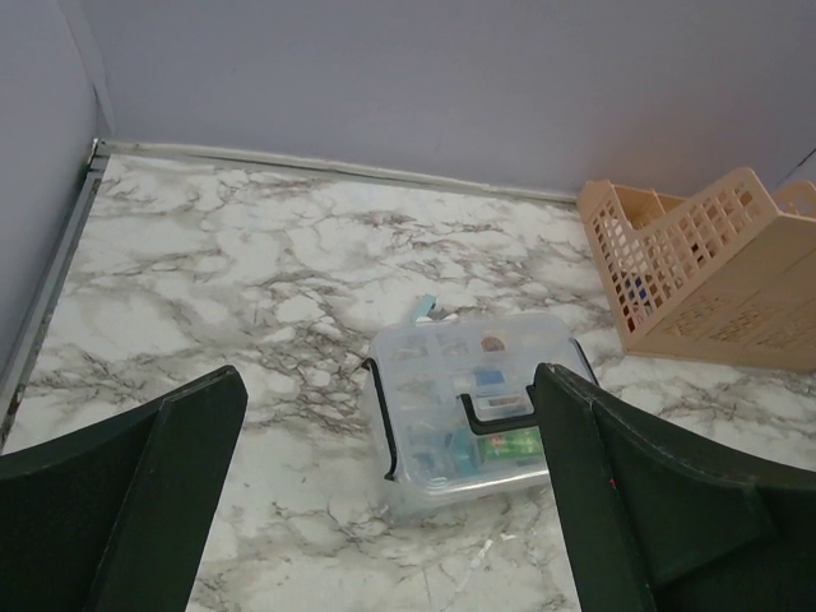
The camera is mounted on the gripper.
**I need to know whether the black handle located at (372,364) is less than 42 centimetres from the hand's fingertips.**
yes

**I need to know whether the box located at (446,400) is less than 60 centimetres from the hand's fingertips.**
yes

